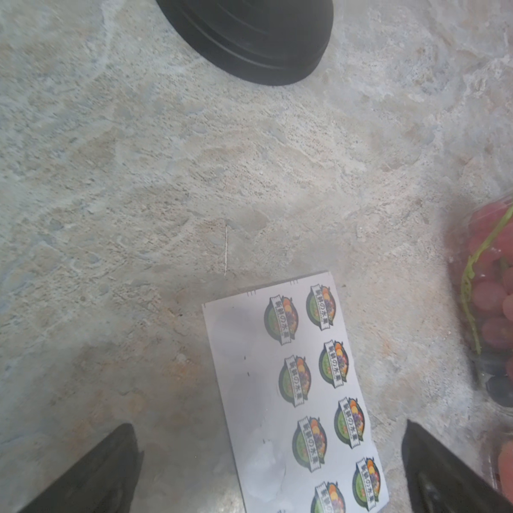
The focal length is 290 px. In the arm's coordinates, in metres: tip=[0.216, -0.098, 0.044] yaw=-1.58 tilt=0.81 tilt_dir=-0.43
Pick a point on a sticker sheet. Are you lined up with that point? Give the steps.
Sticker sheet: at (295, 390)
Spot straight below the gripper: (238, 410)
Offset right in the picture ≈ 0.028 m
Offset up in the picture ≈ 0.006 m
Picture right, in the arm's axes = (cos(yaw), sin(yaw)) = (cos(-1.58), sin(-1.58)) = (-0.009, -1.000)
Picture up, in the arm's axes = (-sin(yaw), cos(yaw)) = (1.000, -0.009)
Move = offset right × picture right + offset up × picture up = 0.028 × (-0.009, -1.000) + 0.006 × (1.000, -0.009) = (0.006, -0.028) m
Goal = tip + move = (0.216, -0.098) + (0.006, -0.028) = (0.222, -0.126) m
Distance to move = √(0.006² + (-0.028)²) = 0.029 m
Lined up (within 0.02 m)? 0.029 ≥ 0.02, so no
